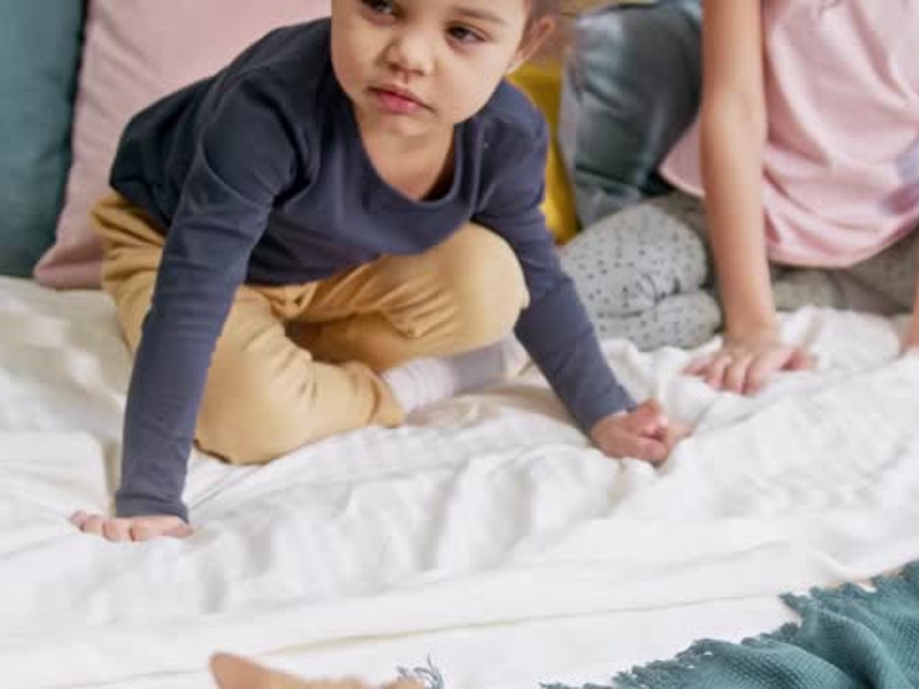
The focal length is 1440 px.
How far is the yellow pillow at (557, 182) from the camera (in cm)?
155.5
